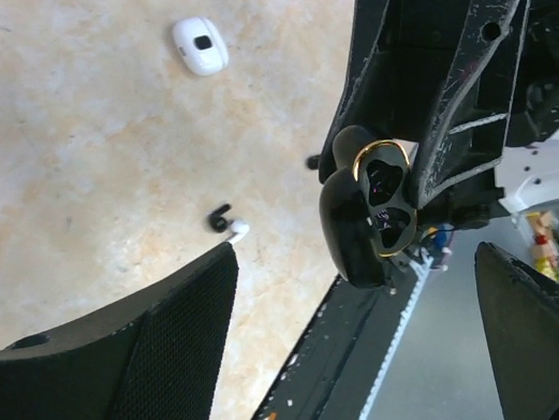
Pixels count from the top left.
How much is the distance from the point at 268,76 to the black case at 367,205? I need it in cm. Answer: Somewhere around 38.9 cm.
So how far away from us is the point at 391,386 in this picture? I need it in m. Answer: Maybe 0.552 m.
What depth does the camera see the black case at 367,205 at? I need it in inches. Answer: Estimated at 6.2 in.
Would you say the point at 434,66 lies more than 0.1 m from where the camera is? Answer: Yep
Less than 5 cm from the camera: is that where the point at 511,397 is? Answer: Nope
